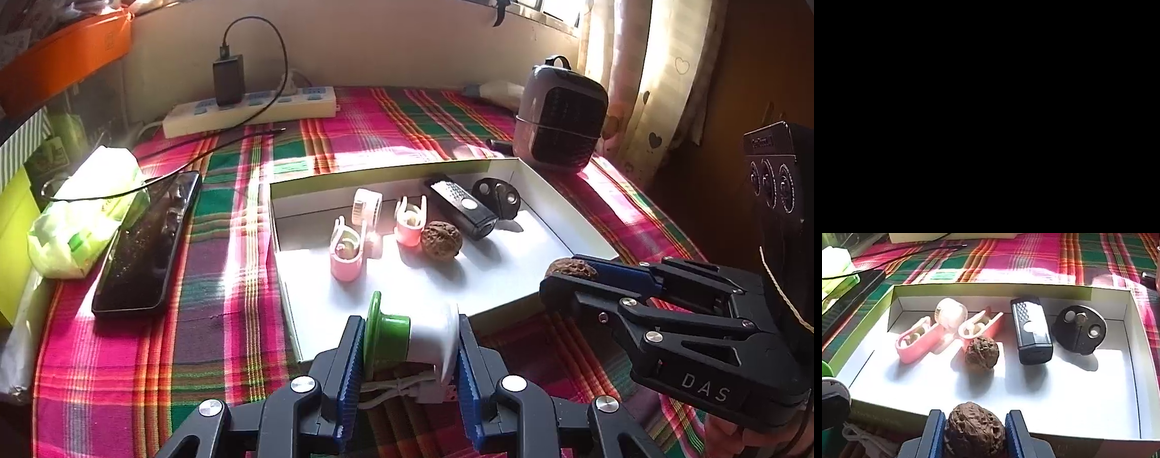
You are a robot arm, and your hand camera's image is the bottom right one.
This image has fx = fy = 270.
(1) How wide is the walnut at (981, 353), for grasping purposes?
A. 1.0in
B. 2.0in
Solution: A
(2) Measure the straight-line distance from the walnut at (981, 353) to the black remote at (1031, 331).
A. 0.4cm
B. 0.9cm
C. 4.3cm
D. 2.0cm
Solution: C
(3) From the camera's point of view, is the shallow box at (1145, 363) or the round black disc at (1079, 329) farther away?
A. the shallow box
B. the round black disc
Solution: B
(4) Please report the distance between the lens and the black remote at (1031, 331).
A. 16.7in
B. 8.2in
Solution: B
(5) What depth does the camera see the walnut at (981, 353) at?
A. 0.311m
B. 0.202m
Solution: B
